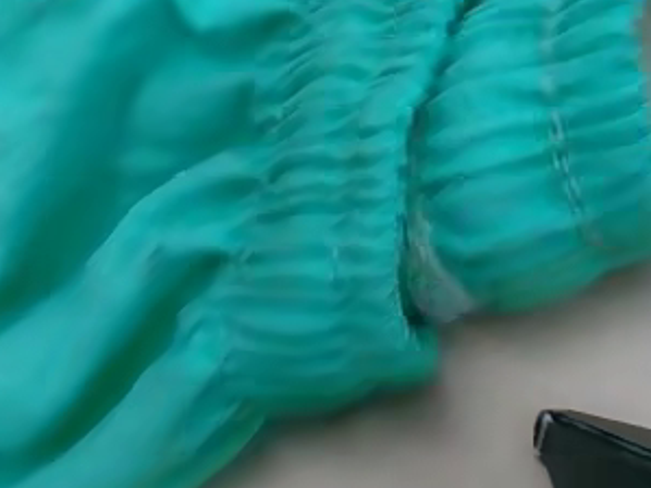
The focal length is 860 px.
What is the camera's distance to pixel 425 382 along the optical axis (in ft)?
0.405

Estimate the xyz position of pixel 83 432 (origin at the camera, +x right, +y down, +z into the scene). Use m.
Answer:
(-0.039, 0.030, 0.133)

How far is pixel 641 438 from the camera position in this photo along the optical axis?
0.090 m

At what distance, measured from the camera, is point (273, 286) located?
0.111m

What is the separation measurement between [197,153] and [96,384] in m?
0.039

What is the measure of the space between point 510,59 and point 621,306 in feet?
0.108

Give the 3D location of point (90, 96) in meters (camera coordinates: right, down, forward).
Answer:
(-0.038, -0.023, 0.135)

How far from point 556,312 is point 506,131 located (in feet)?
0.084

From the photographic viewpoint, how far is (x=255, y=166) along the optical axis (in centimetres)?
12.0

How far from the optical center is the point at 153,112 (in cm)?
13.4

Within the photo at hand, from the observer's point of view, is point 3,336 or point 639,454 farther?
point 3,336

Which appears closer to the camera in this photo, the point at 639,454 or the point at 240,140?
the point at 639,454

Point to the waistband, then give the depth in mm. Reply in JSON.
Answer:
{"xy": [510, 157], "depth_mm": 104}

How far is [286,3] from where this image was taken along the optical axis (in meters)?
0.124

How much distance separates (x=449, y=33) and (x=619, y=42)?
2.1 centimetres

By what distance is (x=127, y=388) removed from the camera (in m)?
0.129

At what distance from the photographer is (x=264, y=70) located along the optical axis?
0.124 m
